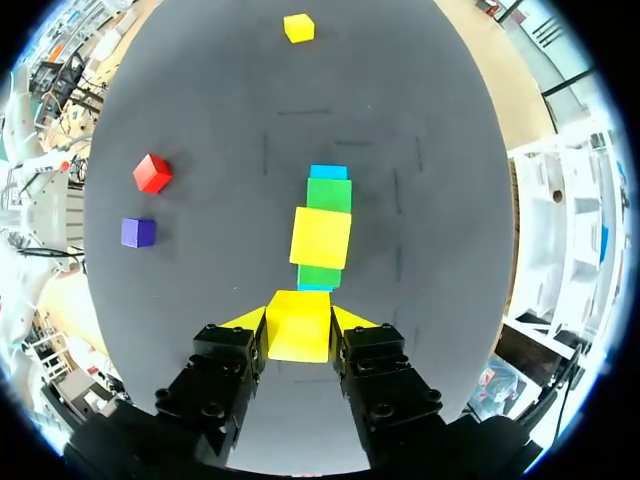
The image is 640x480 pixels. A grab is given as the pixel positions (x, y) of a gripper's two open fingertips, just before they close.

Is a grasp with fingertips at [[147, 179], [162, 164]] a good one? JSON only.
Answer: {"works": false, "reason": "too_narrow"}

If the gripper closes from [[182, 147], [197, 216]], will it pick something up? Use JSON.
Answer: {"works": false, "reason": "misses"}

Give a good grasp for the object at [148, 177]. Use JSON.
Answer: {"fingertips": [[138, 196], [177, 150]]}

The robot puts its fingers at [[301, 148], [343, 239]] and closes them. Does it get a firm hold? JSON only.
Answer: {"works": false, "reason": "finger_hits_object"}

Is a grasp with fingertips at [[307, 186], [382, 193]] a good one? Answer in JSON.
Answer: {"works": false, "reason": "slips"}

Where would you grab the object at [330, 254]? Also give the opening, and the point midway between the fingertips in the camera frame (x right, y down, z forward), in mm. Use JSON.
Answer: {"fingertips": [[279, 232], [357, 237]], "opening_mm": 52, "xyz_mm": [8, 1, 140]}

